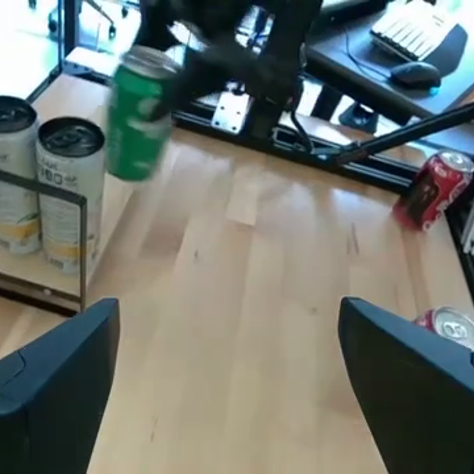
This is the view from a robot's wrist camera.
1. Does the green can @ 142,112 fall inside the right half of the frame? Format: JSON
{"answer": "no"}
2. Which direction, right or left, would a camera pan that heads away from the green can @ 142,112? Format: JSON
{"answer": "right"}
